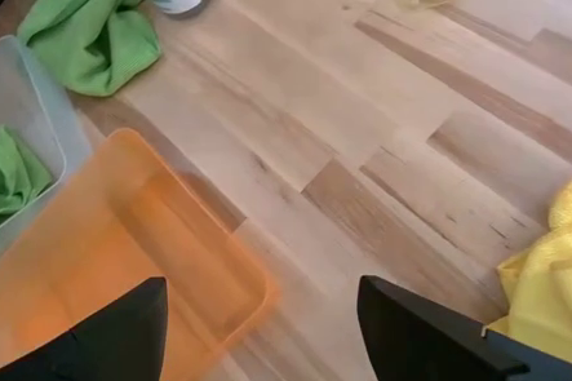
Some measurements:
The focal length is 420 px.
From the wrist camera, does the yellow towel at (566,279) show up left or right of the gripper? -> right
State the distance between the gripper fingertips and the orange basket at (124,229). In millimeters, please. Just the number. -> 307
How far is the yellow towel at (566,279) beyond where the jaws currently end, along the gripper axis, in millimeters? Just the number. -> 116
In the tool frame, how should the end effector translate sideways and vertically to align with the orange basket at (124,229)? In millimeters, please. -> 109 to the left / 88 down
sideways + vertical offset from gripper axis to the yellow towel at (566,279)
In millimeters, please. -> 182 to the right / 58 down
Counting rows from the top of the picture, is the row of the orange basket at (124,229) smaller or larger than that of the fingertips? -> smaller
